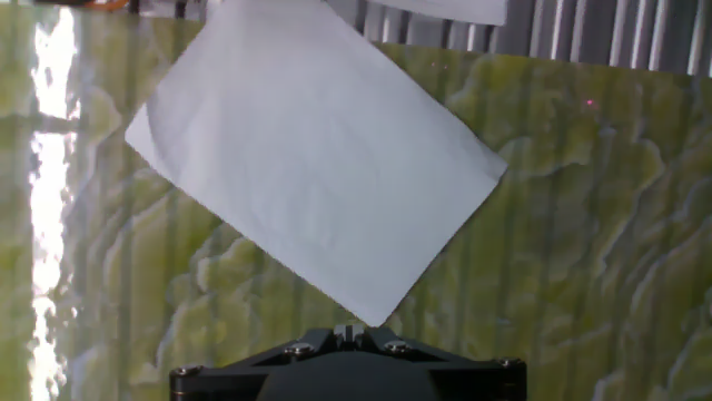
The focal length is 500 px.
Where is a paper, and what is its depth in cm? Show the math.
Location: (290, 128)
Opposite edges: (190, 45), (438, 249)
Apparent size = √((438 - 190)² + (249 - 45)²) = 321 px
Actual size ≈ 29.3 cm
Depth = focal length · actual size / apparent size = 500 · 29.3 / 321 = 45.6 cm
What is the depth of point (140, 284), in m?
0.468
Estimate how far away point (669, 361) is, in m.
0.511
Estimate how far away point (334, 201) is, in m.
0.469
